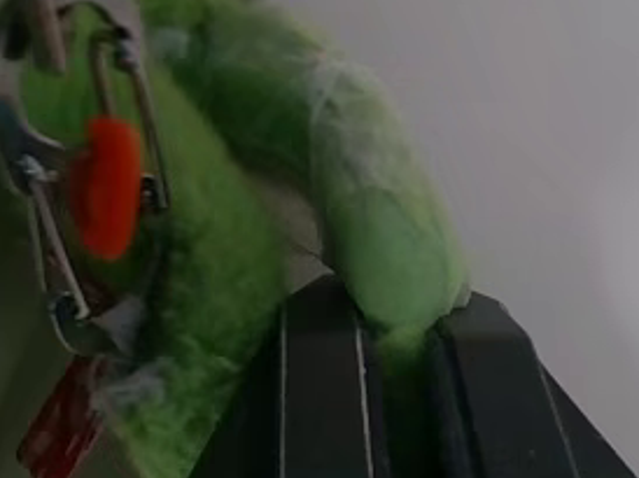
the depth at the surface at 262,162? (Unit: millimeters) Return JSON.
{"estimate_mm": 92}

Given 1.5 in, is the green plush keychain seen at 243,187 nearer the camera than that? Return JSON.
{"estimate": false}

